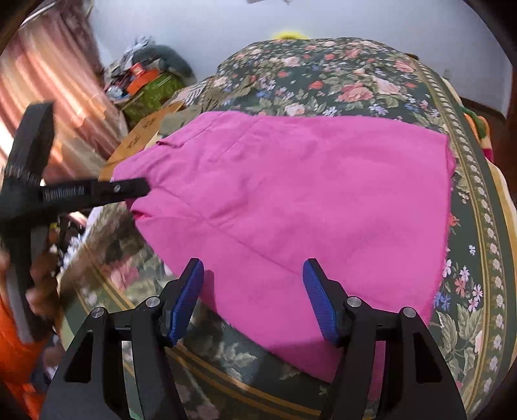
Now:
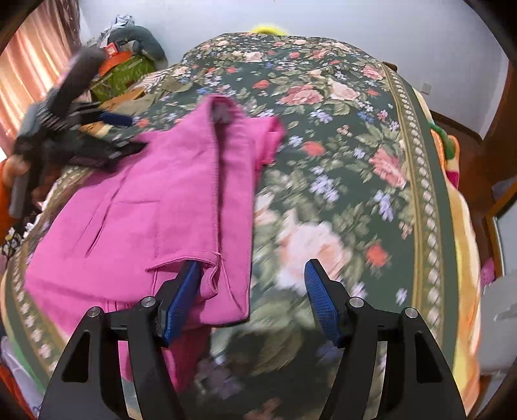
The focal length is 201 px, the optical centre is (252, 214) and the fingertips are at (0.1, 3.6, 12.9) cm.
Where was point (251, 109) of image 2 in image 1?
[314, 107]
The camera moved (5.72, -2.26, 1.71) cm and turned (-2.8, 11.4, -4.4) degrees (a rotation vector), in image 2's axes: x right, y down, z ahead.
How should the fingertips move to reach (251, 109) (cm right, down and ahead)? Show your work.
Match in image 1: (314, 107)
Lens distortion: too large to triangulate
Depth: about 25.7 cm
Right of the camera: about -0.2 cm
Down from the camera: about -15.0 cm
From the fingertips = (right, down, depth) - fingertips = (-0.2, -15.0, 25.7) - (0.1, 3.6, 12.9) = (-0.3, -18.6, 12.8) cm
Would the fingertips close on that exact spot? no
